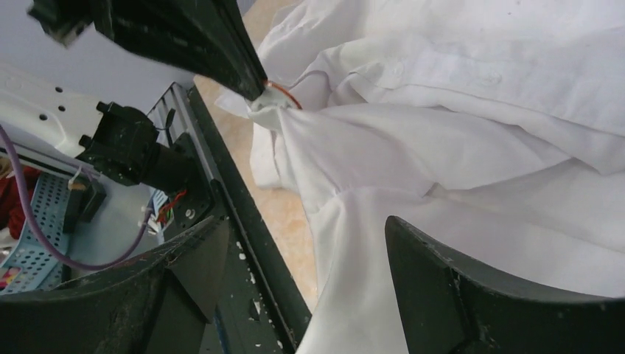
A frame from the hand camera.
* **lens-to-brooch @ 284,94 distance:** 19.4 cm
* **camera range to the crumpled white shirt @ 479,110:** 21.1 cm
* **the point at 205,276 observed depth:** 11.9 cm
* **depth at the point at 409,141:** 20.6 cm
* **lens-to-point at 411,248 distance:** 11.3 cm
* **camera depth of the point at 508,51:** 21.5 cm
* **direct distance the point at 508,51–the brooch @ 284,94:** 15.6 cm
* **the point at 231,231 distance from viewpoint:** 38.4 cm
